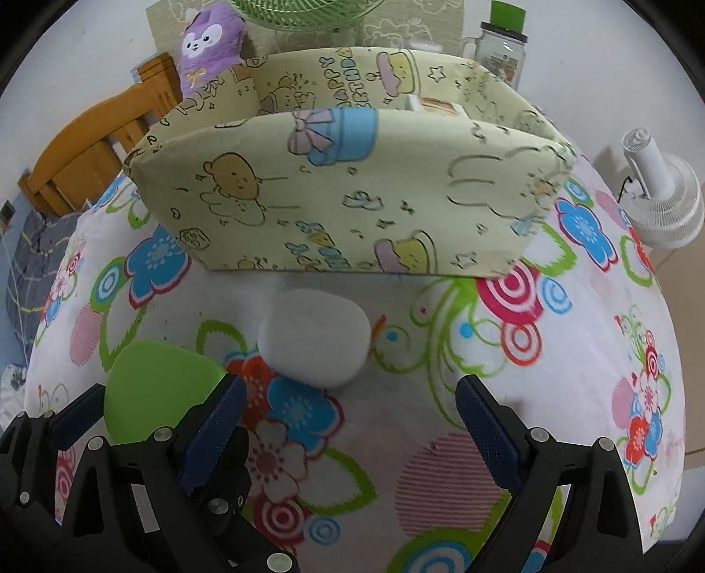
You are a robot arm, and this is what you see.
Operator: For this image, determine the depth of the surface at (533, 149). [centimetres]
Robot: 6.8 centimetres, roughly.
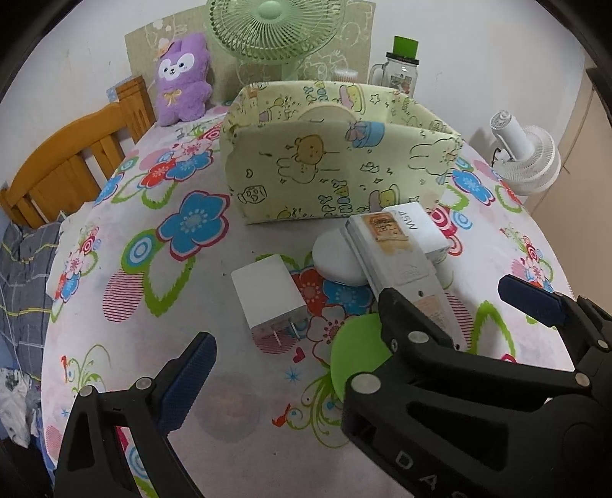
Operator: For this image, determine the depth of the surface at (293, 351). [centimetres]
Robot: 15.2 centimetres, roughly.
